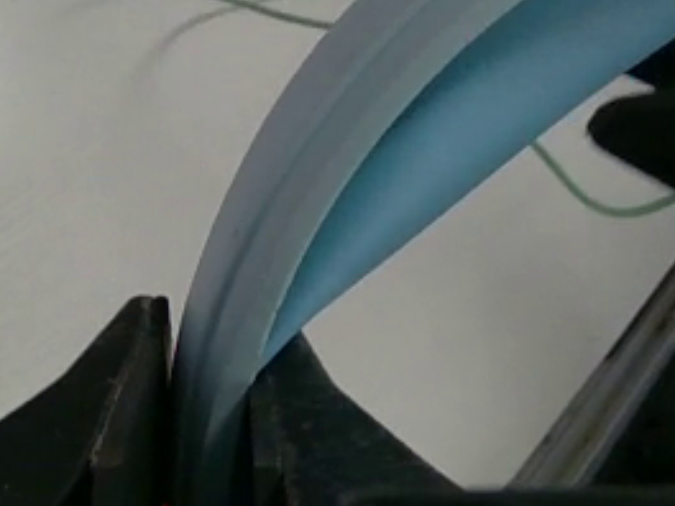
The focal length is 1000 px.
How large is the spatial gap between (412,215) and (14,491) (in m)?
0.062

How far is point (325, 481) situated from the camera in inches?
3.24

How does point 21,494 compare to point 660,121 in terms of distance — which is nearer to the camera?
point 21,494

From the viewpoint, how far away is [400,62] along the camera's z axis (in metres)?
0.109

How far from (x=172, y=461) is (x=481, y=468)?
46.1 cm

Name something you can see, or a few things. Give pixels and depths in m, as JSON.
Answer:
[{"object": "wide headband", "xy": [497, 6], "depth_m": 0.110}]

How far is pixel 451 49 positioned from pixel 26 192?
350 millimetres

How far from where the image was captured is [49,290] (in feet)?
1.386

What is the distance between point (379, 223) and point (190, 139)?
38.0 cm

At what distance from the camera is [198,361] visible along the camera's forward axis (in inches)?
4.47

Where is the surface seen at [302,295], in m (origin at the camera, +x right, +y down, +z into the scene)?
(-0.004, 0.005, 0.117)

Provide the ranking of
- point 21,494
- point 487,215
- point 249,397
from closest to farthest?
1. point 21,494
2. point 249,397
3. point 487,215

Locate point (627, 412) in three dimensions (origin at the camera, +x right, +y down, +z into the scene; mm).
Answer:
(175, 97, 630)

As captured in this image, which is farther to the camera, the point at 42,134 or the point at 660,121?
the point at 42,134

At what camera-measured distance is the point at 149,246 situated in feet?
1.509

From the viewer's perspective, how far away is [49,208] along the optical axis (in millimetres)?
431

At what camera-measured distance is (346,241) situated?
0.391 ft

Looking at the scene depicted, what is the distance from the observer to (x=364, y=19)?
0.117 meters
